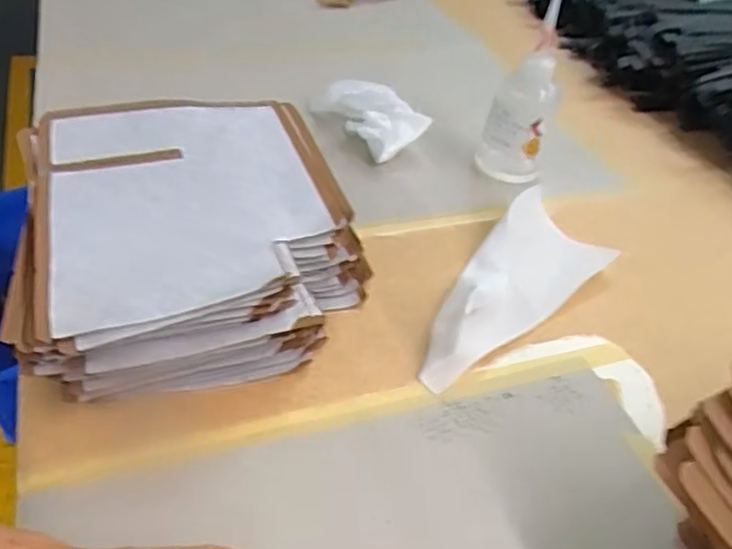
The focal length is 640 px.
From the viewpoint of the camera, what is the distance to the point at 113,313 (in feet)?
1.202

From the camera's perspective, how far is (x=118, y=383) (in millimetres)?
379

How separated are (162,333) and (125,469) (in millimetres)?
79

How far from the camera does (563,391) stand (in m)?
0.434

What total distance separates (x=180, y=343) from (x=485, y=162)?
0.378 m

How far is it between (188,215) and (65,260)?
0.083 metres

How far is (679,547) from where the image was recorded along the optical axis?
13.95 inches

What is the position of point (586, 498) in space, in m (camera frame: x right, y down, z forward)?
(0.131, 0.133, 0.376)

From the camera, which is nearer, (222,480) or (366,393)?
(222,480)

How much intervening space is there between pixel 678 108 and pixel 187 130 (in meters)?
0.558

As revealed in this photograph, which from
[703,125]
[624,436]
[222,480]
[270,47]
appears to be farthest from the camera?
[270,47]

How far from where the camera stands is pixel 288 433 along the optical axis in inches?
15.34

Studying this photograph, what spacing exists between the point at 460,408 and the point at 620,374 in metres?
0.125

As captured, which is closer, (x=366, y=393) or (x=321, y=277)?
(x=366, y=393)

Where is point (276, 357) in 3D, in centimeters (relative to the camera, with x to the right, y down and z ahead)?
(-5.9, 5.4, 41.7)

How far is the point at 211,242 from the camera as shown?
1.382 feet

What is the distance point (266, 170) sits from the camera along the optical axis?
0.492 metres

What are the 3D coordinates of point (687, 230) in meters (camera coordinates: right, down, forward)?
(0.295, -0.040, 0.583)

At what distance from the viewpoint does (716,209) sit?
0.610 metres

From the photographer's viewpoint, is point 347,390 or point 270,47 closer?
point 347,390

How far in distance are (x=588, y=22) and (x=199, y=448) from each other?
2.583ft

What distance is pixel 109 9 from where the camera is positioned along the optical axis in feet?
3.264

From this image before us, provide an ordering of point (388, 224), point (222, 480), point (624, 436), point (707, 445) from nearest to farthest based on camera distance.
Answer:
point (707, 445) < point (222, 480) < point (624, 436) < point (388, 224)
